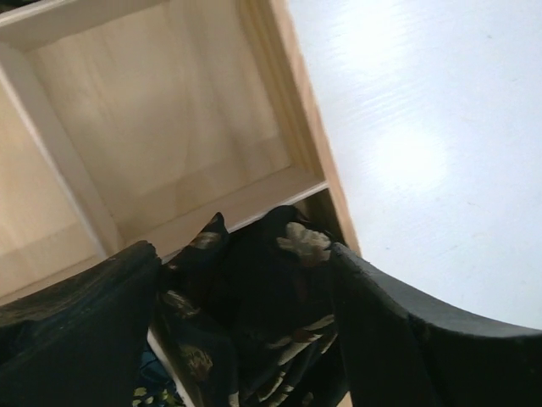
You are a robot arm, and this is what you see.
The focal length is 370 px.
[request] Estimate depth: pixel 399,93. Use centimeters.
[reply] 23.2
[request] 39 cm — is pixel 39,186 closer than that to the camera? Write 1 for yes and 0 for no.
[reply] 1
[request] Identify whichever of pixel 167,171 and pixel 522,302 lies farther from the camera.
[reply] pixel 522,302
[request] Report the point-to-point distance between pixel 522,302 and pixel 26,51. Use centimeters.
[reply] 39.1
